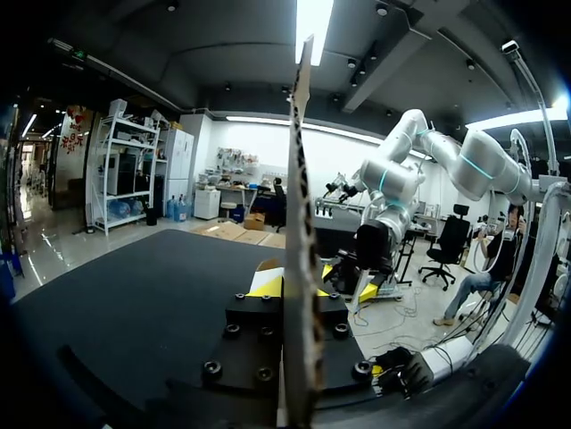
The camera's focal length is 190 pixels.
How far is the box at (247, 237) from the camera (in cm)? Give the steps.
Real size ≈ 23.0 cm
Opposite edges: (236, 237), (264, 237)
Size in pixels = 264 - 236 = 28 px
Distance from the camera = focal length * real size / size in pixels = 190 * 23.0 / 28 = 156.1 cm
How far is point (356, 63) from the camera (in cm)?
242.7
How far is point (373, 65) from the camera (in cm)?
208.0
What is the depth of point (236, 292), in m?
0.395
